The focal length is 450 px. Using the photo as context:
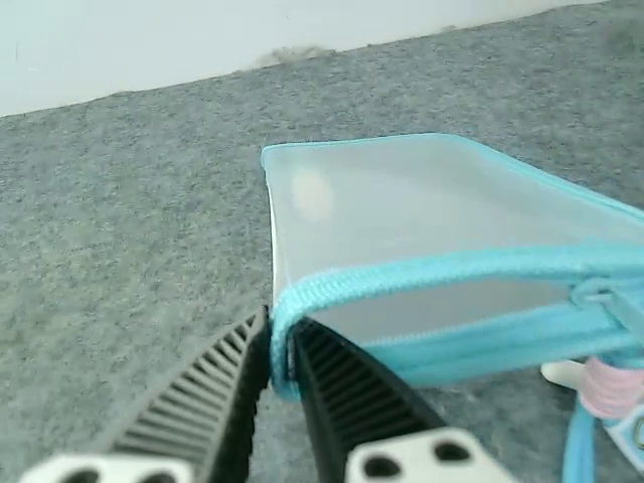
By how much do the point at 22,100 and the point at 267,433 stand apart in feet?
1.279

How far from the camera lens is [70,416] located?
8.43 inches

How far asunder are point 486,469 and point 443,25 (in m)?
0.449

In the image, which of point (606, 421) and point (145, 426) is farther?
point (606, 421)

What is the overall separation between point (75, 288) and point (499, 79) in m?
0.347

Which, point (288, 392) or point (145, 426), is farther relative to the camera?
point (288, 392)

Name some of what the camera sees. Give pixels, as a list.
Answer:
- pouch (432, 216)

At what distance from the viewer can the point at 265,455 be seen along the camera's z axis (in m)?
0.193

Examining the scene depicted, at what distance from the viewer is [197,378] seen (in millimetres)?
97

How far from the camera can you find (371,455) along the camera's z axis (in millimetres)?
74

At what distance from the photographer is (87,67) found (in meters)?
0.406

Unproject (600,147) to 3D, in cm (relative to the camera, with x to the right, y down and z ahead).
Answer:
(18.5, -6.3, 30.1)

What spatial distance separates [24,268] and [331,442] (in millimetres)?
278

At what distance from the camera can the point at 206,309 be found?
248 millimetres

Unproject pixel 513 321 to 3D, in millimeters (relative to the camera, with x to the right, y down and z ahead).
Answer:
(59, 24, 138)

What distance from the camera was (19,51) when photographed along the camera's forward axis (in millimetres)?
385

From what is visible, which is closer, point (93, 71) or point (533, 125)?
point (533, 125)

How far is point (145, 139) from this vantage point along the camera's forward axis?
37.2 cm
